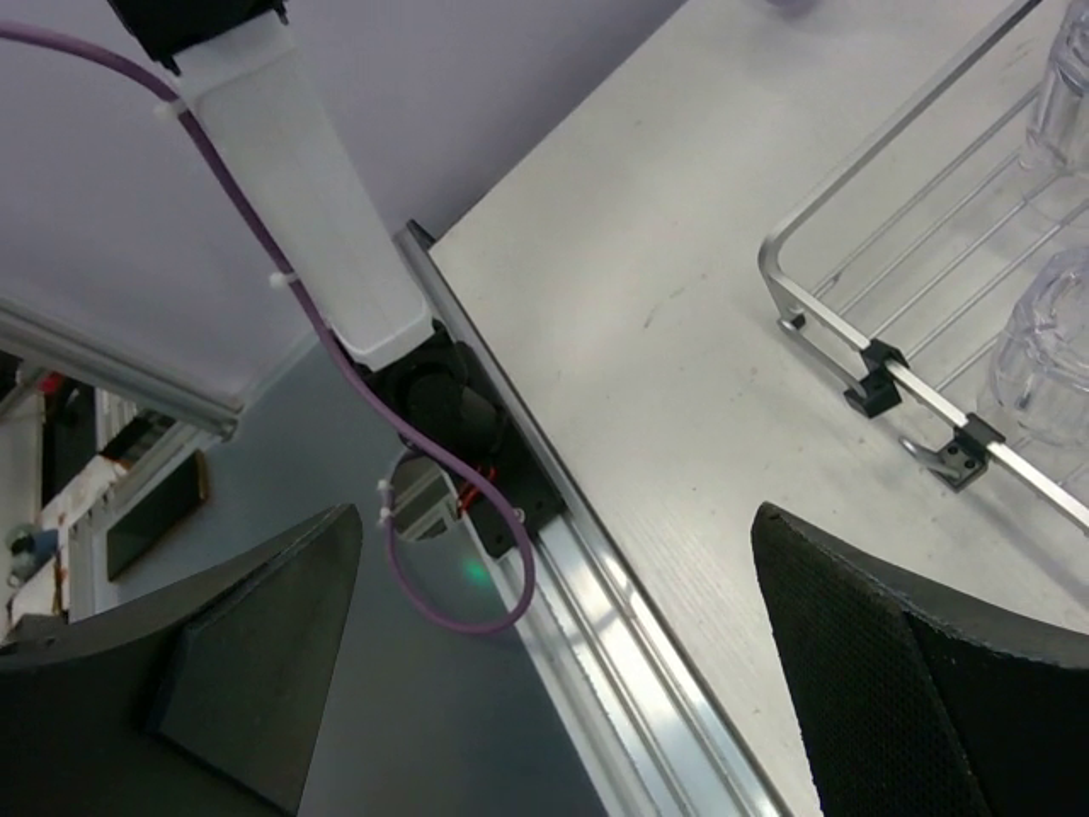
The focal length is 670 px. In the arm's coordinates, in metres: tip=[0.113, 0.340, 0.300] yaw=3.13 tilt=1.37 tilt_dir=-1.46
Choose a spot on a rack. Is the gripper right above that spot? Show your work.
Rack: at (916, 247)
Where the gripper would land: (816, 649)
Offset right in the picture ≈ 0.103 m
Offset up in the picture ≈ 0.240 m
Picture right, in the arm's axes = (cos(yaw), sin(yaw)) = (cos(3.13), sin(3.13)) = (-1.000, 0.012)
Picture up, in the arm's axes = (-sin(yaw), cos(yaw)) = (-0.012, -1.000)
Move = offset right * picture right + offset up * picture up = 0.103 * (-1.000, 0.012) + 0.240 * (-0.012, -1.000) = (-0.106, -0.239) m
Target = tip + move = (0.113, 0.340) + (-0.106, -0.239) = (0.007, 0.101) m
Length of the move = sqrt((-0.106)^2 + (-0.239)^2) = 0.261 m
Lined up (within 0.02 m)? 0.261 >= 0.02, so no
